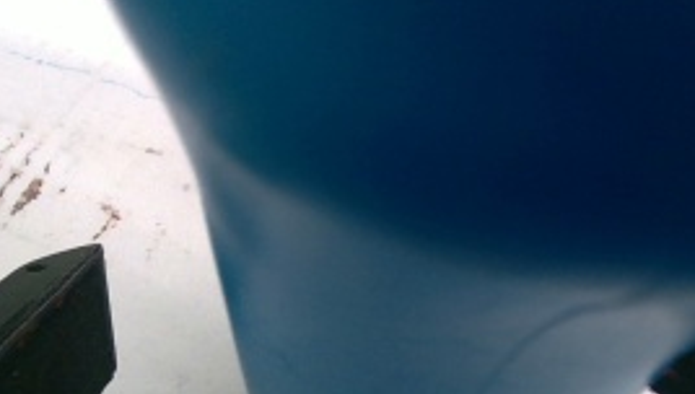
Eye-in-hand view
**How much further away from here is the spot at pixel (115, 276) than the spot at pixel (58, 369)? Answer in a sentence.**
The depth of the spot at pixel (115, 276) exceeds that of the spot at pixel (58, 369) by 11.0 centimeters.

**So how far away from us is the spot at pixel (50, 112) in this picture? Use a full sentence.**
The camera's distance to the spot at pixel (50, 112) comes out to 22.7 centimeters.

**More than 8 centimeters between the camera and the spot at pixel (138, 252)? (Y/N)**
Y.

**Give the depth of the spot at pixel (45, 79) relative to the camera. Answer in a sentence.**
From the viewpoint of this photo, the spot at pixel (45, 79) is 23.9 centimeters away.

**I'd like the distance from the camera to the spot at pixel (97, 320). Answer in a sentence.**
Measured from the camera, the spot at pixel (97, 320) is 8.7 centimeters away.

